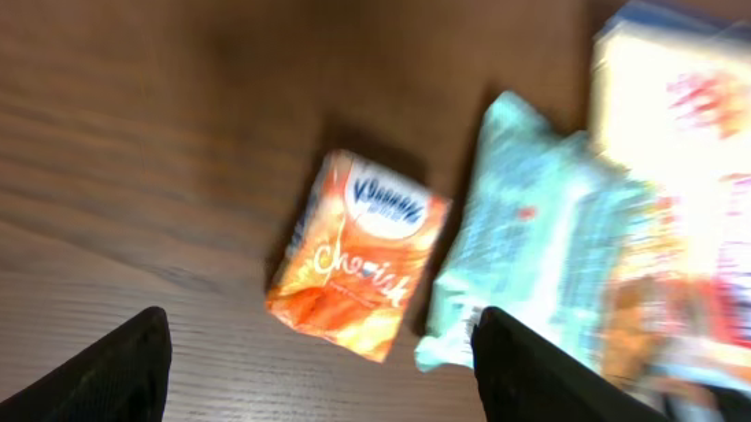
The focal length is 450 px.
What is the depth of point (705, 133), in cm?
19.8
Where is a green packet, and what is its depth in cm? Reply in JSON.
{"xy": [551, 202], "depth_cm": 18.6}
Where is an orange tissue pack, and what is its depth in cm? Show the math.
Location: (372, 222)
Opposite edges: (321, 338), (392, 171)
Apparent size = √((392 − 321)² + (338 − 171)²) = 181 px
True size ≈ 7.4 cm
Depth = focal length × true size ÷ apparent size = 450 × 7.4 ÷ 181 = 18.4 cm
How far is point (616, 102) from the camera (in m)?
0.205
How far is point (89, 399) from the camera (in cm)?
6.9
